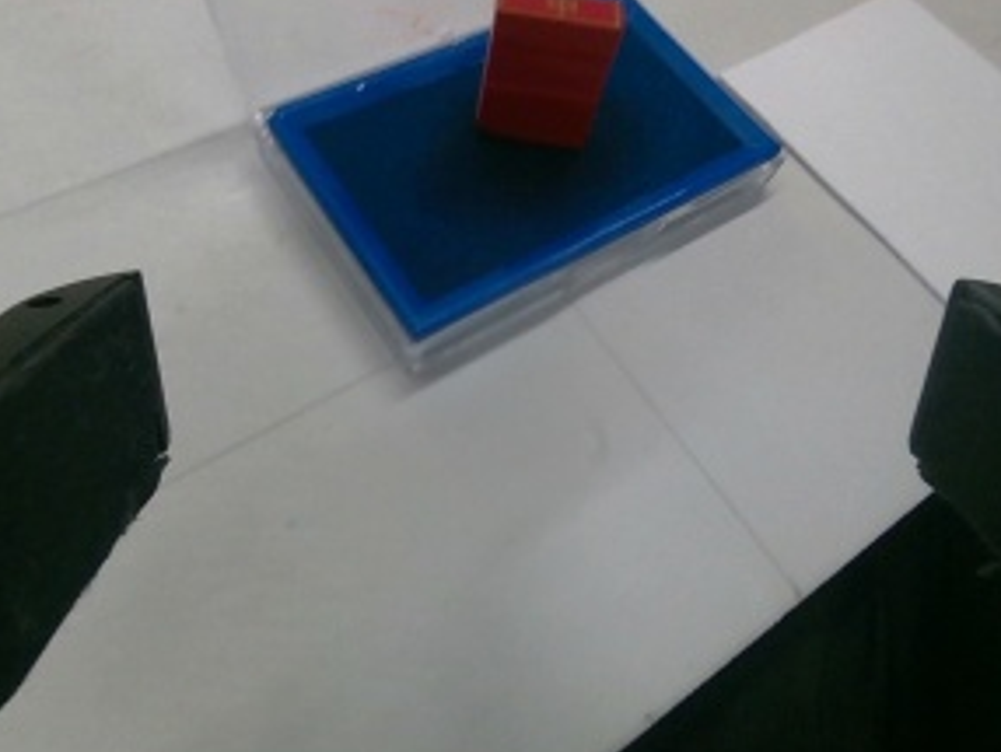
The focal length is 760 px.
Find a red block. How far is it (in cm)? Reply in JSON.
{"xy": [554, 29], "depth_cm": 18.8}
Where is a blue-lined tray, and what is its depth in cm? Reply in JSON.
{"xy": [463, 211], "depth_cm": 21.0}
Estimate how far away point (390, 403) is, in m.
0.20
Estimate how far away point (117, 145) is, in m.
0.22
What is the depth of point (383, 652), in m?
0.17
